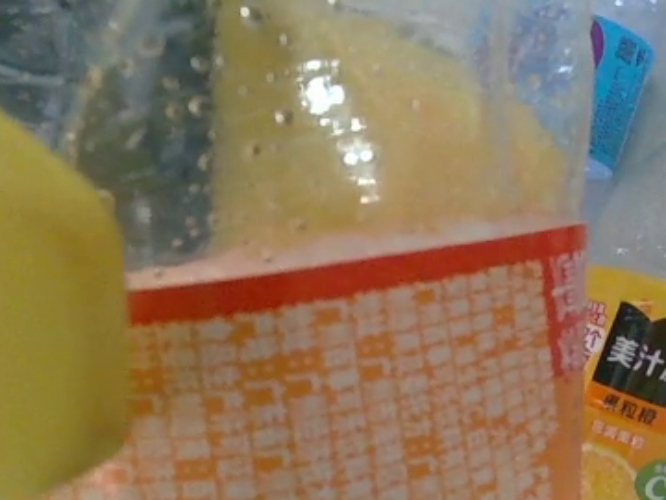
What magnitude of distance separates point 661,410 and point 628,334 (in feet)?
0.082

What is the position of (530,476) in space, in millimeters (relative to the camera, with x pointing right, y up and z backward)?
(19, -22, -68)

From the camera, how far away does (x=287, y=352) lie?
5.8 centimetres

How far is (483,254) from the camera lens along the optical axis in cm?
6.5

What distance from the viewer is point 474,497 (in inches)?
2.50

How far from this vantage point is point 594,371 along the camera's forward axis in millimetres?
226

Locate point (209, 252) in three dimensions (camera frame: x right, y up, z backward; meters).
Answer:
(-0.011, 0.000, -0.063)

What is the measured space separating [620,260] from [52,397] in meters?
0.283

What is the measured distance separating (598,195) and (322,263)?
26.0 centimetres

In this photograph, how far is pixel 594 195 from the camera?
292 mm

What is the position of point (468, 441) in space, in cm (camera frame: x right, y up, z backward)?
(1.2, -1.7, -6.4)

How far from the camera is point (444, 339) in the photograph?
6.3 cm

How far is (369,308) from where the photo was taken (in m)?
0.060

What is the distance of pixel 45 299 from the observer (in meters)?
0.033

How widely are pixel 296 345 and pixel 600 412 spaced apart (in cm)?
19.1

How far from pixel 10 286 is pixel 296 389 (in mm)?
30

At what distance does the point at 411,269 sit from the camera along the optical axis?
6.2 cm
